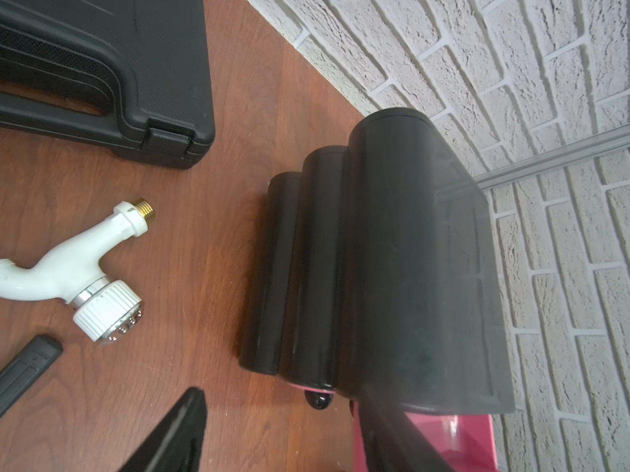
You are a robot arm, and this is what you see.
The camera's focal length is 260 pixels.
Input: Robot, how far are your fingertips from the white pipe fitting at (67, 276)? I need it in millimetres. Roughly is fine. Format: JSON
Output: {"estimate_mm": 167}
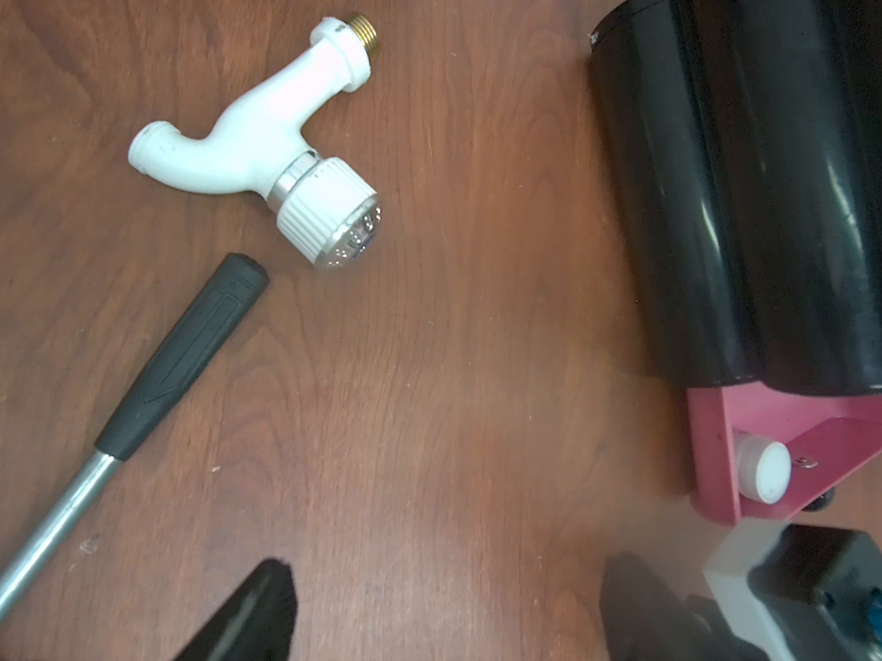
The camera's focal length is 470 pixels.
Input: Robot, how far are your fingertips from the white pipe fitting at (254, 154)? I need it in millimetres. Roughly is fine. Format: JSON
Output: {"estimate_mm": 152}
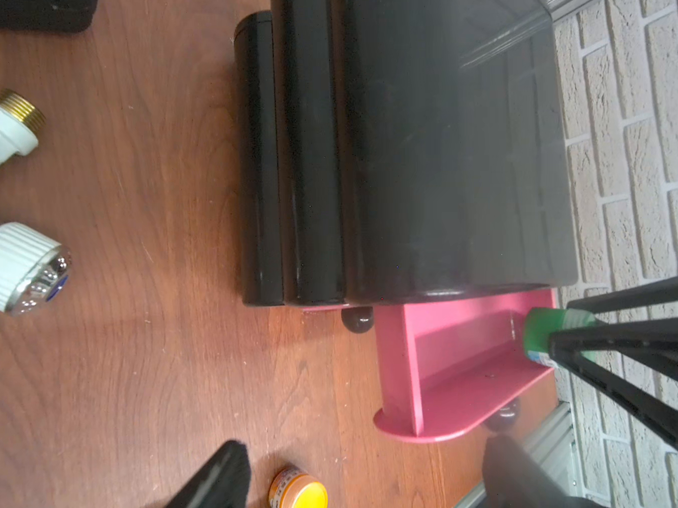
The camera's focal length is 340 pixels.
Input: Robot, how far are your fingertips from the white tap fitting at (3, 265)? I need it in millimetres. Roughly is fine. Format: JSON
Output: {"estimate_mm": 182}
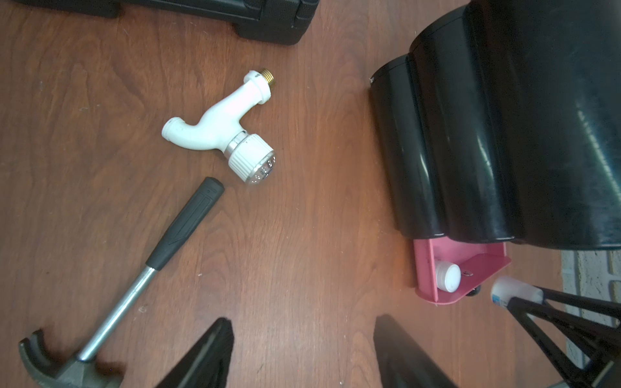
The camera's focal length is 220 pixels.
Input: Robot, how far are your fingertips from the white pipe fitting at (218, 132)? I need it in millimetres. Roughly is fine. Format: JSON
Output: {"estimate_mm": 152}
